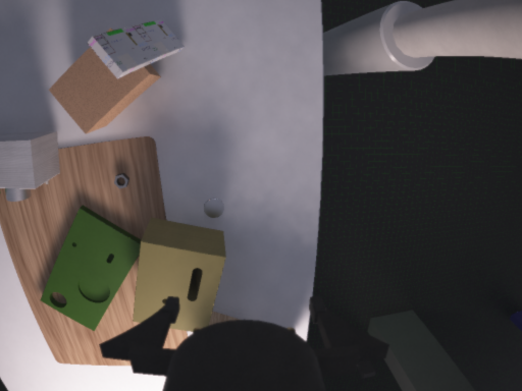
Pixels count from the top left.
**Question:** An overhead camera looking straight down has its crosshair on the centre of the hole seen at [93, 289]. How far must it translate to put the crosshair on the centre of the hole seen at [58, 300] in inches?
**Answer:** 2.7

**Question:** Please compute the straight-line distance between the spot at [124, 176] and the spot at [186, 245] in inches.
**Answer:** 4.4

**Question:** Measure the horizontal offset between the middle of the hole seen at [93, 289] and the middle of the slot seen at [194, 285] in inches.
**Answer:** 6.1

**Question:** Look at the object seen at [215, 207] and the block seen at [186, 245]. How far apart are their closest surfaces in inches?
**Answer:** 0.6

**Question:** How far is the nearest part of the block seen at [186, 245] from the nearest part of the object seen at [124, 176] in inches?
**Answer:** 2.0

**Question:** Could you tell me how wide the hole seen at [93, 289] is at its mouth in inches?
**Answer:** 1.9

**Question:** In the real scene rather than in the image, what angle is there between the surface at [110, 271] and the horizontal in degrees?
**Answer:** 0

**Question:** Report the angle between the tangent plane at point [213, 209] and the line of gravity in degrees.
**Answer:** 90

